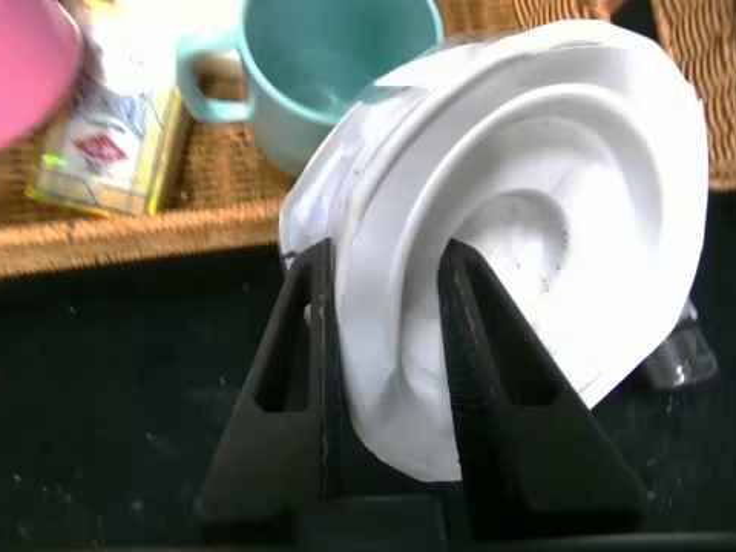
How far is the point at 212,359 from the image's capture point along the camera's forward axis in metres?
0.260

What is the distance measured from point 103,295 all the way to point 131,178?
0.223 feet

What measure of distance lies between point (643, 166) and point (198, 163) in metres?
0.215

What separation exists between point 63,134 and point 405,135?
194 mm

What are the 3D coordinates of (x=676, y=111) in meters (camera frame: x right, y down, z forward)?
(0.070, -0.038, 0.116)

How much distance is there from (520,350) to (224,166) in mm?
219

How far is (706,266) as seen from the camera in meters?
0.350

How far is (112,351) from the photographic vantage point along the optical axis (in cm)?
24.7

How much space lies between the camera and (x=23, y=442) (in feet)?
0.755

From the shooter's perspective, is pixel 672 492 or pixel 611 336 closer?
pixel 611 336

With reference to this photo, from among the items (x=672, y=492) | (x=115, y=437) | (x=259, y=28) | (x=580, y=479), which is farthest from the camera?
(x=672, y=492)

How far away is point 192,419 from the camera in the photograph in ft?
0.829

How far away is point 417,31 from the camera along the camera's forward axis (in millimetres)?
206

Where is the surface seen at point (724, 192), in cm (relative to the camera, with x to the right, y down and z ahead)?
(25.3, -6.0, 36.3)

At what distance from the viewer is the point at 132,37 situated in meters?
0.219

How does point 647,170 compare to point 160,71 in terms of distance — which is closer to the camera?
point 647,170

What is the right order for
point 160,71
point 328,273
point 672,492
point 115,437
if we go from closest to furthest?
point 328,273
point 160,71
point 115,437
point 672,492

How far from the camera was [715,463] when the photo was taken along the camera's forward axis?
330 mm

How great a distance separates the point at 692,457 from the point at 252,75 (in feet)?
1.139

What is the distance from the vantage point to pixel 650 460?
1.043ft

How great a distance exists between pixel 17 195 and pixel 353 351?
22.5 cm

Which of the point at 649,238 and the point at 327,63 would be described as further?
the point at 327,63

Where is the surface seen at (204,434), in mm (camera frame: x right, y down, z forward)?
(-85, 82, 253)
